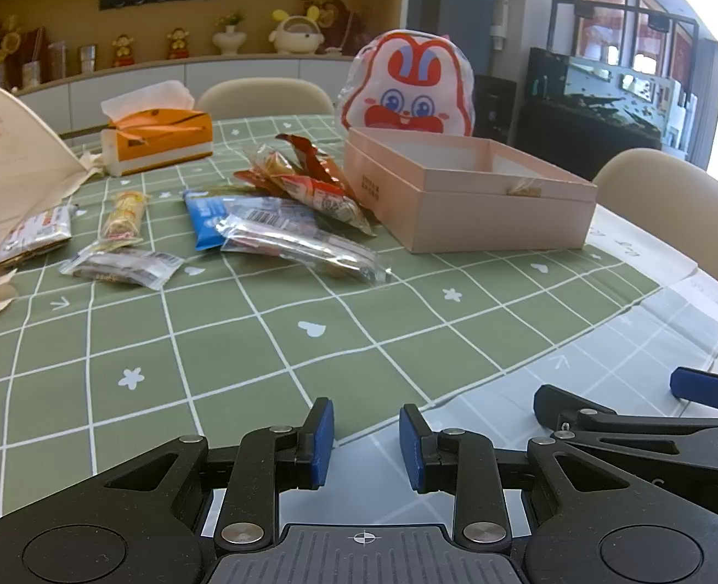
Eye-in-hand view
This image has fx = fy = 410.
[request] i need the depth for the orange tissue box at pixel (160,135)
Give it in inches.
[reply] approx. 19.4 in
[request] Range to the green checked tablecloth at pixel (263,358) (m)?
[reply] approx. 0.199 m
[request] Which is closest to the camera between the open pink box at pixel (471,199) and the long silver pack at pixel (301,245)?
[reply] the long silver pack
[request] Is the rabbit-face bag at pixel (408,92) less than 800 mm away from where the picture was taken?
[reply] yes
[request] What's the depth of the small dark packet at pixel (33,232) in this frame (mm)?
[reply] approx. 277 mm
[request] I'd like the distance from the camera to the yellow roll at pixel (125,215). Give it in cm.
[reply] approx. 30.1 cm
